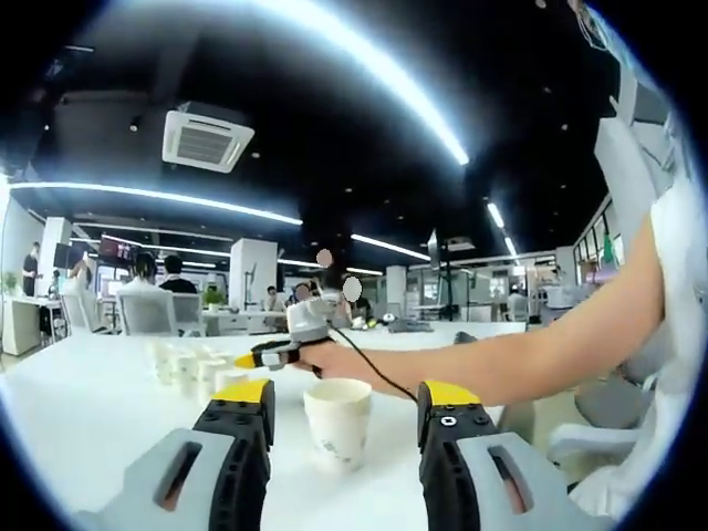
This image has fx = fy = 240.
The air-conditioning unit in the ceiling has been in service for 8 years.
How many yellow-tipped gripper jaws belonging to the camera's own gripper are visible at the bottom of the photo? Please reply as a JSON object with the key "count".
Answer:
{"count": 2}
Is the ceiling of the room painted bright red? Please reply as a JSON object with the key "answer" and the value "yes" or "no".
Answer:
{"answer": "no"}
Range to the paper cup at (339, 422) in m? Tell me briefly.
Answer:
Seen from the camera, the paper cup at (339, 422) lies at a depth of 0.19m.
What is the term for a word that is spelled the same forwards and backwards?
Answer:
Such a word is called a palindrome.
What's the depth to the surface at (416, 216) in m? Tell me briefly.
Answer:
Along the camera's viewing axis, the surface at (416, 216) is 4.20m out.
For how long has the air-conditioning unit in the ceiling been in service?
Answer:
The air-conditioning unit has been in service for 8 years.
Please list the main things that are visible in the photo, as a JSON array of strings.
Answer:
["paper cups", "white table", "gripper jaws with yellow tips", "human arm", "black cable", "office chairs", "people", "ceiling lights", "ceiling air-conditioning unit"]
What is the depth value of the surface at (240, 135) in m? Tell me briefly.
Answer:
The camera is separated from the surface at (240, 135) by 1.76m.
